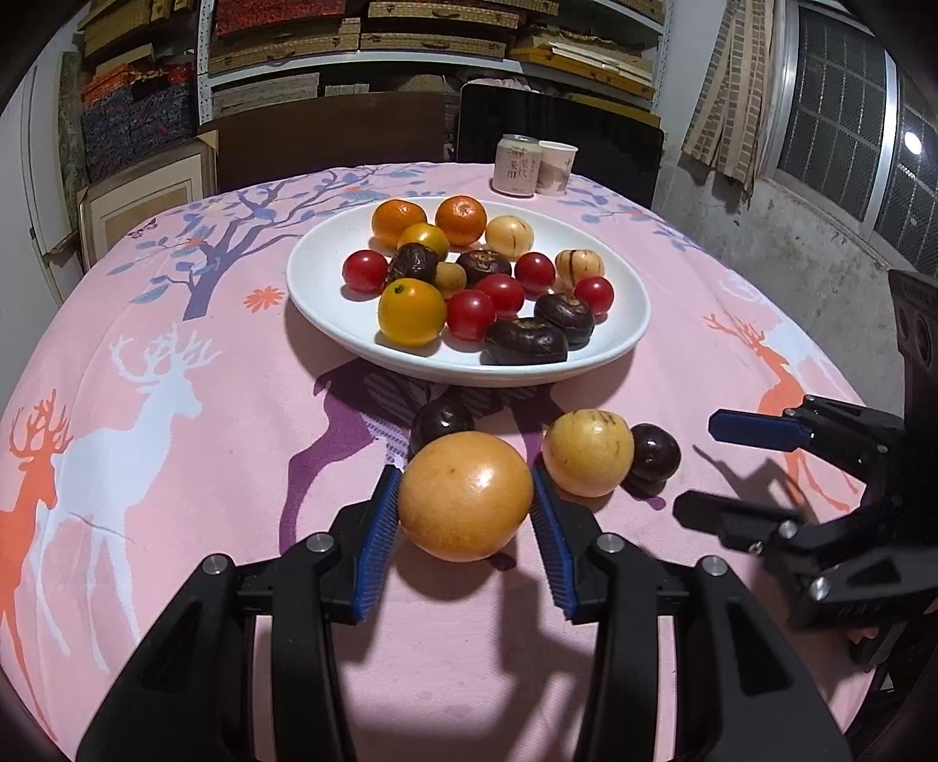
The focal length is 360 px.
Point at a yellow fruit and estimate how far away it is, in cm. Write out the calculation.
Pixel: (411, 308)
Endpoints: (378, 302), (443, 323)
Size in the image = sqrt((443 - 378)**2 + (323 - 302)**2) = 68 px
Real size ~ 3.6 cm
Distance = focal length * real size / size in the image = 360 * 3.6 / 68 = 19.1 cm
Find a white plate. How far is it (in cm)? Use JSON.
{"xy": [314, 268], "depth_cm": 23.0}
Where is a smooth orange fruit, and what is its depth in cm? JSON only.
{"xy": [461, 218], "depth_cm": 28.0}
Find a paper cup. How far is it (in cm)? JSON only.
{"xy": [558, 157], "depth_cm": 44.9}
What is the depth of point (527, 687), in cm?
9.5
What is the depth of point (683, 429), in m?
0.191
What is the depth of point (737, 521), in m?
0.095
